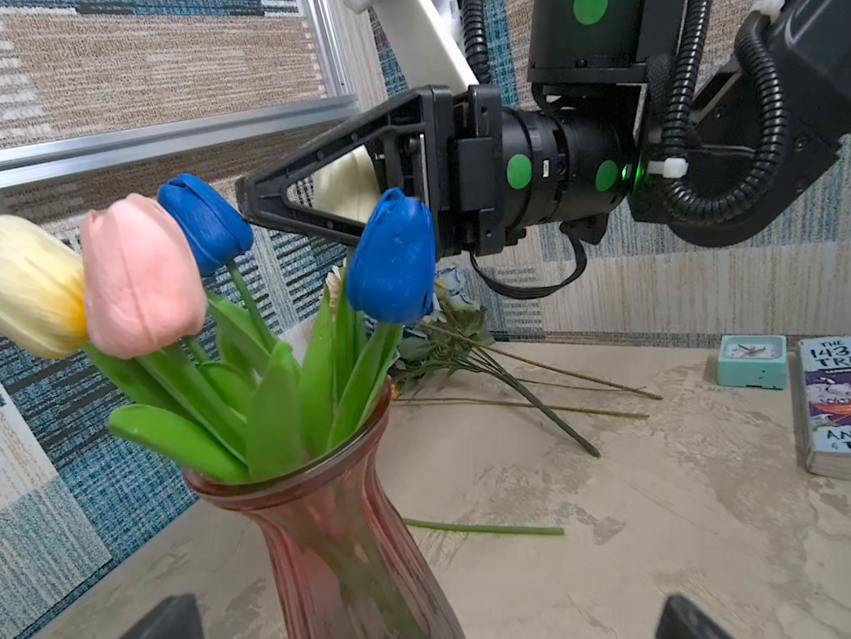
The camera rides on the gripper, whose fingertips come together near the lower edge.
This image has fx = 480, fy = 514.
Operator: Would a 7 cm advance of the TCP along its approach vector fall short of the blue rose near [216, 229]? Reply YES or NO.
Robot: YES.
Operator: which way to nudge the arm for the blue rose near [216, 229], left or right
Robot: I'm going with left.
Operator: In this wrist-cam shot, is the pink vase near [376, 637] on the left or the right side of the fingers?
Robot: I'm going with left.
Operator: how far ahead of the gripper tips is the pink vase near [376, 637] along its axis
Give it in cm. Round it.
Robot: 9 cm.
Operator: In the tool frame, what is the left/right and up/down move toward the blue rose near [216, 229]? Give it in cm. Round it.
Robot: You'd move 9 cm left and 4 cm up.
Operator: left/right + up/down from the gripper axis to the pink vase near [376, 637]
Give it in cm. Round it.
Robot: Shift 2 cm left and 14 cm down.
